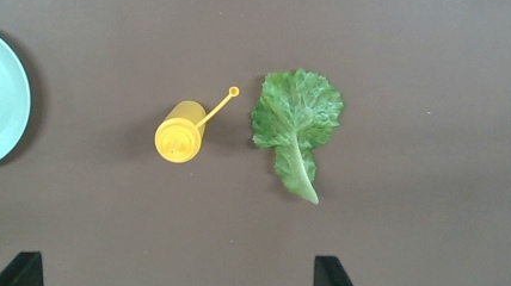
### In a horizontally flipped copy of this photo, which side of the green lettuce leaf would the yellow squeeze bottle seen at 179,132 be on: right or left?
(A) left
(B) right
B

### To separate the green lettuce leaf from the yellow squeeze bottle seen at 179,132 by inserting the gripper between them, on which side of the green lettuce leaf does it enter in the image, right or left?
(A) left
(B) right
A

